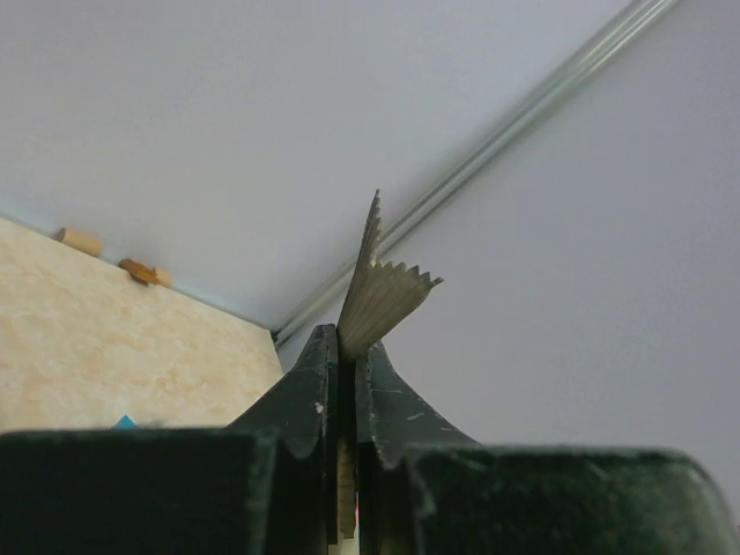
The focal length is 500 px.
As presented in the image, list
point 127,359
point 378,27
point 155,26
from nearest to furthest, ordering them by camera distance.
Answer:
1. point 155,26
2. point 127,359
3. point 378,27

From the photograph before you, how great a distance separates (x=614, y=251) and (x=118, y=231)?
64.8cm

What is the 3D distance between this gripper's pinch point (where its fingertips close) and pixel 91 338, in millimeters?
489

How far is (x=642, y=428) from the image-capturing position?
1.815 ft

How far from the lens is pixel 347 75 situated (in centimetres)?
63.4

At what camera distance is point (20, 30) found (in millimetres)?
465

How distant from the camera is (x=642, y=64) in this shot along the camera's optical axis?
0.715 m

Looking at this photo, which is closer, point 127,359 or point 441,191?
point 127,359

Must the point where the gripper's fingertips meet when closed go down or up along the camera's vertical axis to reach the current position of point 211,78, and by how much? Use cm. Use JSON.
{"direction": "up", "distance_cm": 25.1}

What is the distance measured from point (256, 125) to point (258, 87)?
0.165 ft

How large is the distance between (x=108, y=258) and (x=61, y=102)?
225mm

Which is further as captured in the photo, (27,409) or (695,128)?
(695,128)

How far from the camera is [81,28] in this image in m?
0.484

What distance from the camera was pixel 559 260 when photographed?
67.8cm

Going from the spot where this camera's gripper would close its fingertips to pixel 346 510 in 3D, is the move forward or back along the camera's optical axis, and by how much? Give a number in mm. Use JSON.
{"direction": "back", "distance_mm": 52}

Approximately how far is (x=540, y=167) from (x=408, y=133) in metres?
0.201

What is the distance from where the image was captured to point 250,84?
1.943 ft

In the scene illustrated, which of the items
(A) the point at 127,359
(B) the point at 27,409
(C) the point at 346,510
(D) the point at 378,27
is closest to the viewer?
(C) the point at 346,510

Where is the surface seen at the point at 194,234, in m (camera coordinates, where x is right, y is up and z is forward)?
(-0.252, 0.062, 0.706)

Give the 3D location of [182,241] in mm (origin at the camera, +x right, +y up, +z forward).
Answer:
(-271, 52, 706)

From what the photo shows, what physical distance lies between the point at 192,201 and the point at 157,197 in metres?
0.045

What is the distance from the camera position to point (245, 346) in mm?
766

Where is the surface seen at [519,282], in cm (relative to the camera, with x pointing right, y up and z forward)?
(20.5, -0.7, 69.8)

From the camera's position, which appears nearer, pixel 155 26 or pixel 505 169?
pixel 155 26

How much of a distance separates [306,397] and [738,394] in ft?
1.906

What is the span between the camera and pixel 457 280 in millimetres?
756

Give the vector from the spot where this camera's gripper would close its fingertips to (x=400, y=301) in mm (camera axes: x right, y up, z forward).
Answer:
(14, 14, -38)
